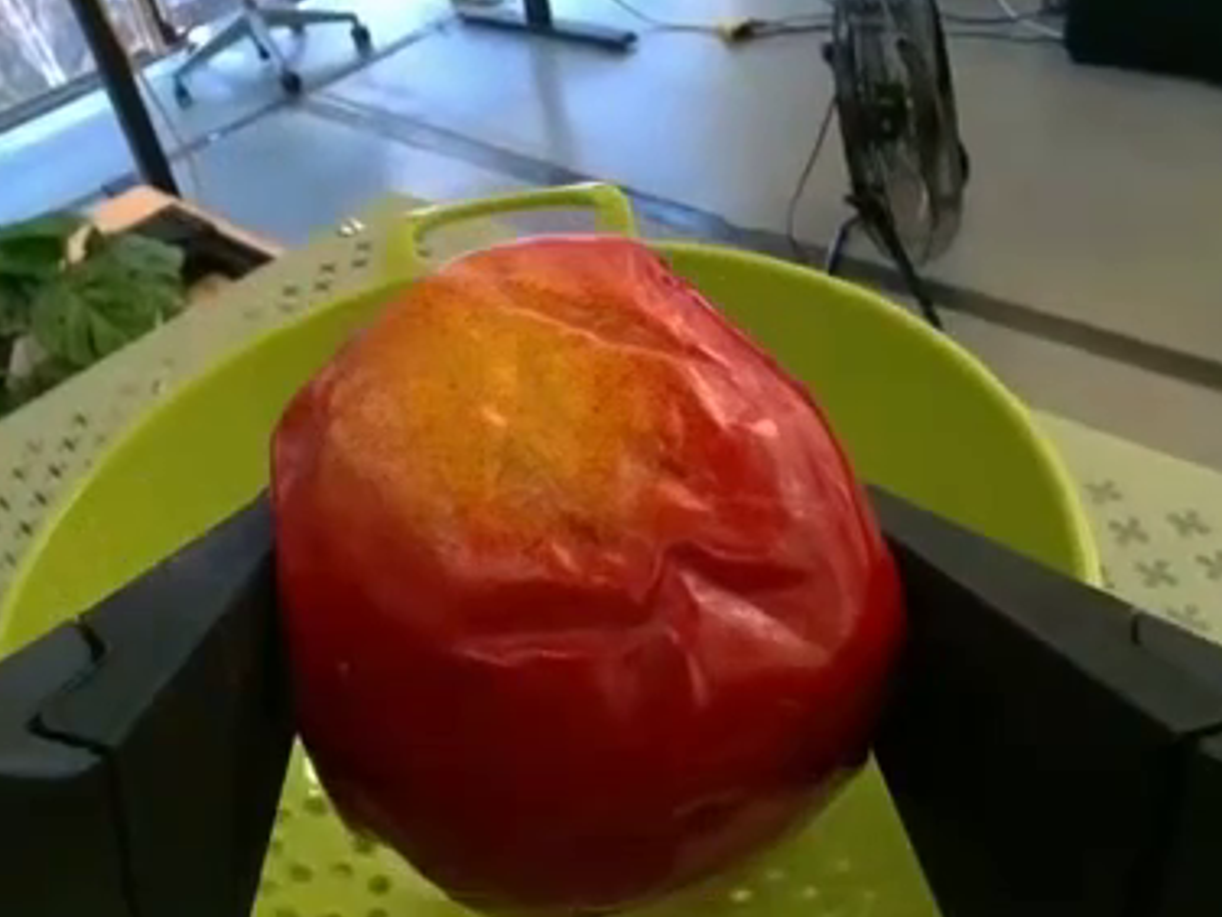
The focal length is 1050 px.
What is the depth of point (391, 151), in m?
2.90
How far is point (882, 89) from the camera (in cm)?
177.8
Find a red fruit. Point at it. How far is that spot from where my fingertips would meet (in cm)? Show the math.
Where the fingertips would meet: at (588, 522), depth ≈ 10.9 cm
Red fruit: at (589, 580), depth ≈ 7.5 cm
Ahead = object depth − fingertip depth = 7.5 − 10.9 = -3.4 cm
Right of the fingertips ≈ -0.3 cm
Down from the fingertips ≈ -0.2 cm
Distance = √(ahead² + right² + down²) = √((-3.4)² + (-0.3)² + (-0.2)²) = 3.4 cm
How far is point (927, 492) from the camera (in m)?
0.17
